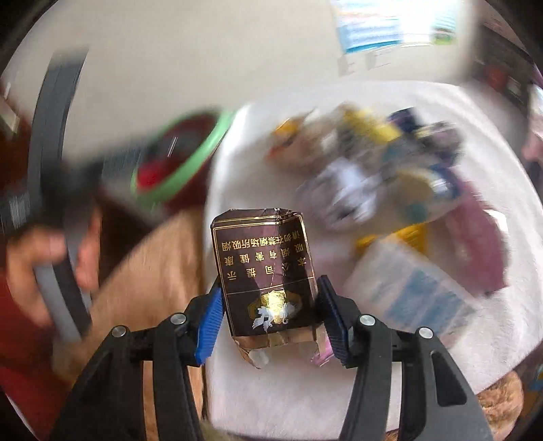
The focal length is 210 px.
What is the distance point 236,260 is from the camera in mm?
103

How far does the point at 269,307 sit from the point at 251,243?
0.033 m

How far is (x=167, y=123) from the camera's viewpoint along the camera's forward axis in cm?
52.0

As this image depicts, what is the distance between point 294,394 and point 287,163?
252mm

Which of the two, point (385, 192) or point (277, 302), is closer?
point (277, 302)

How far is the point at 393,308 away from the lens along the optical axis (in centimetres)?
11.2

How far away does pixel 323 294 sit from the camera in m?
0.098

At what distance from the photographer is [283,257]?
104 millimetres

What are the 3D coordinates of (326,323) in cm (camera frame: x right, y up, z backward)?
(2.6, -4.5, -9.1)

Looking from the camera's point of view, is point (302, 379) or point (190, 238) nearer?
point (302, 379)

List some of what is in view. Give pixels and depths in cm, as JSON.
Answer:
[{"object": "desk", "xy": [370, 192], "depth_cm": 17.3}, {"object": "dark brown cigarette pack", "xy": [265, 271], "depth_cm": 10.3}]

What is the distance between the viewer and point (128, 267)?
9.00 inches

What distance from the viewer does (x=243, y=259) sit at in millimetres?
103

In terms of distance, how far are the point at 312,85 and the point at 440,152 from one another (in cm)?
62.1

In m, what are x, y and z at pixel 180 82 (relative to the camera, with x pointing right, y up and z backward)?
(-0.259, 0.412, -0.444)

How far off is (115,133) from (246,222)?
0.634m

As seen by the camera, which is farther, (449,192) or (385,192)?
(385,192)

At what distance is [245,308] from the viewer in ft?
0.324
